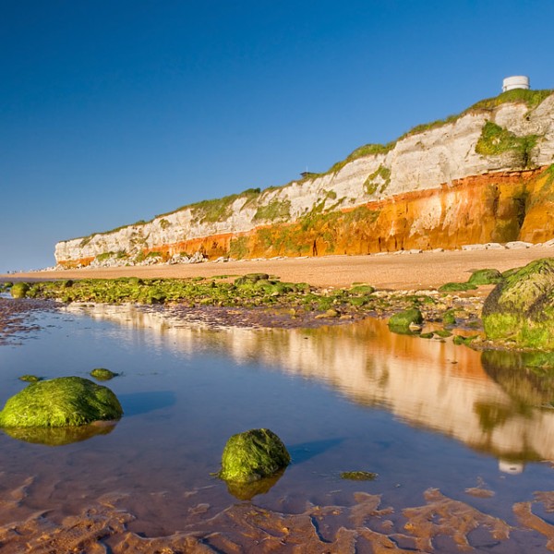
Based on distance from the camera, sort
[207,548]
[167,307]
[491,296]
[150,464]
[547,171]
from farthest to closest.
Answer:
[547,171] → [167,307] → [491,296] → [150,464] → [207,548]

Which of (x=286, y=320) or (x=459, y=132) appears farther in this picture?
(x=459, y=132)

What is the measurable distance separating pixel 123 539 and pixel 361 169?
166ft

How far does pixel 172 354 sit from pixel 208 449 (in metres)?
5.35

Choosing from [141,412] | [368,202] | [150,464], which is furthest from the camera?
[368,202]

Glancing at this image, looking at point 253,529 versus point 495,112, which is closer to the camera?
point 253,529

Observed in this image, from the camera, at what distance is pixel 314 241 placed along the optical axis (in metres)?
52.6

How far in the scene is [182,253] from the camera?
79.6 meters

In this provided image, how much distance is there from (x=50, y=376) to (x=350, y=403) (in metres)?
5.32

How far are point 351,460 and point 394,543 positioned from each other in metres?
1.51

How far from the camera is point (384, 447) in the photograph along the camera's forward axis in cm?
525

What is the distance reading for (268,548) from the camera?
11.2ft

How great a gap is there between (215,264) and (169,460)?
51.2 m

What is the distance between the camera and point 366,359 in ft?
31.0

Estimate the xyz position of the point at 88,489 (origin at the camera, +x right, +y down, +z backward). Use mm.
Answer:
(-1652, 1862, -4309)

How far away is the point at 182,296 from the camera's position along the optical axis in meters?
23.5

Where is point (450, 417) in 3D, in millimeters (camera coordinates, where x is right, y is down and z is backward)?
(2165, 1761, -6160)

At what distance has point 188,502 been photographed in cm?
408

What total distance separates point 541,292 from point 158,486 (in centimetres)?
862

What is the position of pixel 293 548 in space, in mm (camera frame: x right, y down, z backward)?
(112, 1883, -3410)

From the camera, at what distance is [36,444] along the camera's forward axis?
17.7ft

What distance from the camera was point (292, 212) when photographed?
201 feet

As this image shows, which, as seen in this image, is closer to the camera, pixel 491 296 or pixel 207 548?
pixel 207 548
